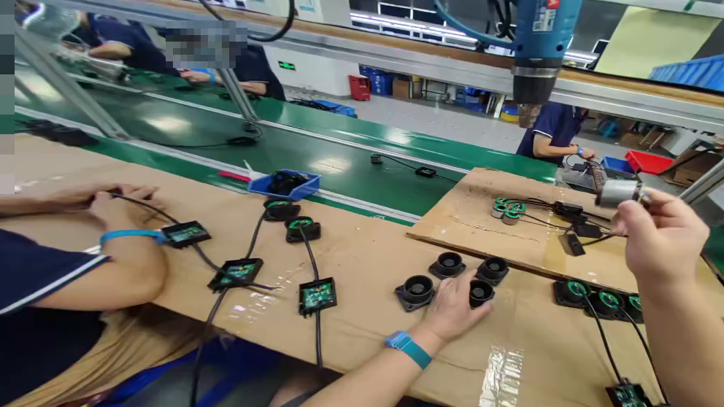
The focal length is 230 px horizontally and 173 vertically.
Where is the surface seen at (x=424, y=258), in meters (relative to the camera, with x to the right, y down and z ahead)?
(0.133, 0.174, 0.541)

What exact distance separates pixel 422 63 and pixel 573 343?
717 mm

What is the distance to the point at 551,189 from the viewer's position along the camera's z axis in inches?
26.62

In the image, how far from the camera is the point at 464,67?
37.1 cm

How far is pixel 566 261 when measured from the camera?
1.324 ft

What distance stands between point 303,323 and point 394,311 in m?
0.148

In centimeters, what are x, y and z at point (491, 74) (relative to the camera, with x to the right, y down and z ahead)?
(20.7, -30.4, 35.3)

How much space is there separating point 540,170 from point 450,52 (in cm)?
95.3

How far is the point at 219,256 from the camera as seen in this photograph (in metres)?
0.651

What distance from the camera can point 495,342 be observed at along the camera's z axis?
1.137 feet

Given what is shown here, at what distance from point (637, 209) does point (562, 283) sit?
36.6cm

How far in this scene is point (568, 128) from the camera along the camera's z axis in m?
0.874

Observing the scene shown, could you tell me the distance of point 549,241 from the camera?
0.461m

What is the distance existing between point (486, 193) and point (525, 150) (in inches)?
25.36

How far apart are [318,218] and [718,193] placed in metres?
1.458

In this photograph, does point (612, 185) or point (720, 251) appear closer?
point (612, 185)

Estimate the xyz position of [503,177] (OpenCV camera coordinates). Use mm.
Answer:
(520, -145, 789)

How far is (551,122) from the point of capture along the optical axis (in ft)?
2.832

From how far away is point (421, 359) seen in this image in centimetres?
33.8
